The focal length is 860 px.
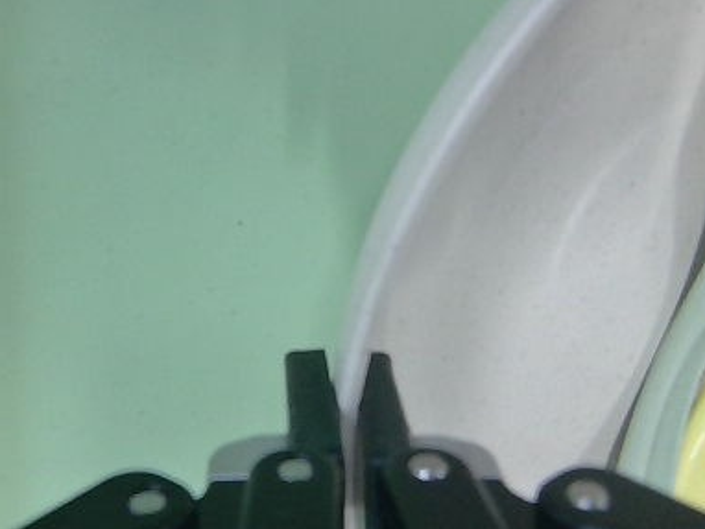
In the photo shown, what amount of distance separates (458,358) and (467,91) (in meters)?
0.06

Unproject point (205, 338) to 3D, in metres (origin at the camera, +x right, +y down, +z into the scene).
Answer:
(-0.038, 0.019, 0.222)

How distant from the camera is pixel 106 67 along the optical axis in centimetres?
18.3

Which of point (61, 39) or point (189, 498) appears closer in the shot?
point (189, 498)

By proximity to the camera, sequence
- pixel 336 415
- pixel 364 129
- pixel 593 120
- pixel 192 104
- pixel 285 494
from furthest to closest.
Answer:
pixel 364 129
pixel 192 104
pixel 593 120
pixel 336 415
pixel 285 494

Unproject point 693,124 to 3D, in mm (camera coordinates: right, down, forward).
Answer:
(71, -30, 186)

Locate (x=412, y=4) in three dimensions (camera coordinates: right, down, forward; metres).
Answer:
(0.015, -0.063, 0.208)

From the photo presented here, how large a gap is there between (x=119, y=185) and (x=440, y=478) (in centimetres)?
11.4

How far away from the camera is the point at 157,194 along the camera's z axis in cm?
20.0

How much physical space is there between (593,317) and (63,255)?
0.12 meters

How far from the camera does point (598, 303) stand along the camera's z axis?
199mm

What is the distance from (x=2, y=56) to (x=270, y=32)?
0.06m

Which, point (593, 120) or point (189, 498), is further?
point (593, 120)

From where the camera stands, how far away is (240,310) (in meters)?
0.22

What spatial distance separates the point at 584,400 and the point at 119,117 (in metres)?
0.13

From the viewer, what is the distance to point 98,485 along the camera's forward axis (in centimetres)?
10.8

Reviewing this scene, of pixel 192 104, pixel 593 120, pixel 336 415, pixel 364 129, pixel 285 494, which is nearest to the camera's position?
pixel 285 494

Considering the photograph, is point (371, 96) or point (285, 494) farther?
point (371, 96)

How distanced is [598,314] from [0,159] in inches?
5.41

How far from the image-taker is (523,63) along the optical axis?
0.511 feet

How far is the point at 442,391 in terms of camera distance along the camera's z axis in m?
0.19

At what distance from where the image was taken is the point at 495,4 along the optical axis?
0.715 ft

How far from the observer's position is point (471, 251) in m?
0.17
